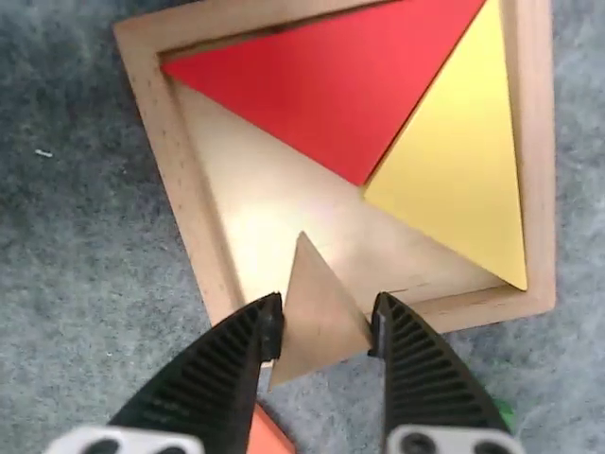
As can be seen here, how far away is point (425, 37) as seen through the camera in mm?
127

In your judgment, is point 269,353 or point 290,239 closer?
point 269,353

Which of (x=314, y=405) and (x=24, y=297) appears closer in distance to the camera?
(x=24, y=297)

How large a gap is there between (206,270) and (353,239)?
0.172 feet

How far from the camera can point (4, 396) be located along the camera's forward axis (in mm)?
168

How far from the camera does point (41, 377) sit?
0.545 feet

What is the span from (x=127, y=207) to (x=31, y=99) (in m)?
0.042

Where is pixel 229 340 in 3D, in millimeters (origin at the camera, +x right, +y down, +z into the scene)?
(-20, 27, 102)

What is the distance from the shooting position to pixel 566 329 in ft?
0.581

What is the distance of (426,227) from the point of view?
0.146 metres

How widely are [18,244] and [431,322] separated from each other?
0.150 meters

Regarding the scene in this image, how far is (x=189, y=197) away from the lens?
0.449 ft

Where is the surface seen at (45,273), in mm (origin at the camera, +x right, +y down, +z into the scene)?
(-94, 16, 151)

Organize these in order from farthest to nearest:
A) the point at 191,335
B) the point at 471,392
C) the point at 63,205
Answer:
the point at 191,335
the point at 63,205
the point at 471,392

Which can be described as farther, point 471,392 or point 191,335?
point 191,335

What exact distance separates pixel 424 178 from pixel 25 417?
183 millimetres

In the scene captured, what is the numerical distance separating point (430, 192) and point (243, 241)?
66 millimetres

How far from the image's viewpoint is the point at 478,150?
0.451 ft

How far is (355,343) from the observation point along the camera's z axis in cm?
11.4

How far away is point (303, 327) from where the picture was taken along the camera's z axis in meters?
0.120

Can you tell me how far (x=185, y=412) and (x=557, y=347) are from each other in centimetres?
16.1

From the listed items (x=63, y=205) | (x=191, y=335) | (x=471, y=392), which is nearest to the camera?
(x=471, y=392)

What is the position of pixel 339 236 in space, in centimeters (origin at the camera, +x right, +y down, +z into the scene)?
(1.0, 0.3, 15.2)
